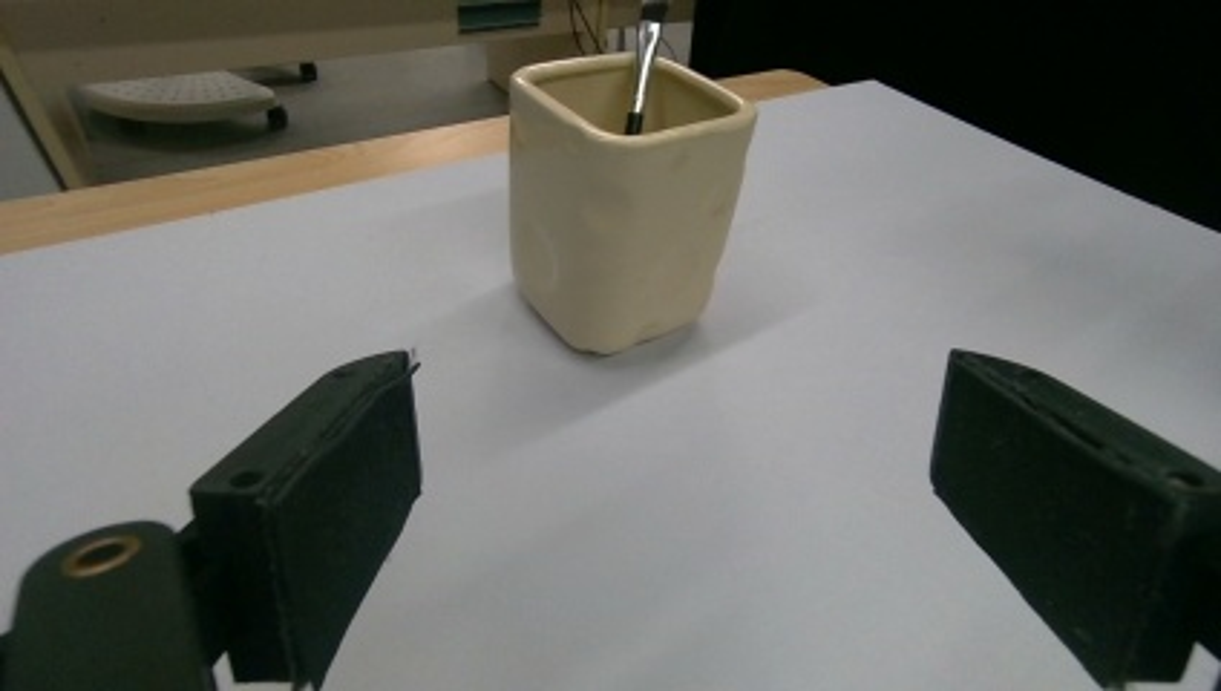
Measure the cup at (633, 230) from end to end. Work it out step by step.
True span: about 12.9 cm
Edge pixels: (633, 56), (633, 344)
Apparent span = 344 - 56 = 288 px
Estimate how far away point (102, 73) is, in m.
1.105
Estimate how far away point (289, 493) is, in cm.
6.2
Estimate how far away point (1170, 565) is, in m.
0.061
